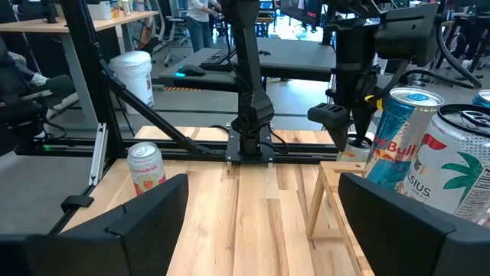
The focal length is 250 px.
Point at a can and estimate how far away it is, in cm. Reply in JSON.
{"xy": [412, 104], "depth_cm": 25.5}
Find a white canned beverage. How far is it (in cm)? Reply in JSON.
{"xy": [145, 161], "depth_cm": 48.0}
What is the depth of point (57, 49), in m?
2.650
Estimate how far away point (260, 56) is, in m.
1.079
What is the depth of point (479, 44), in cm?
349.7
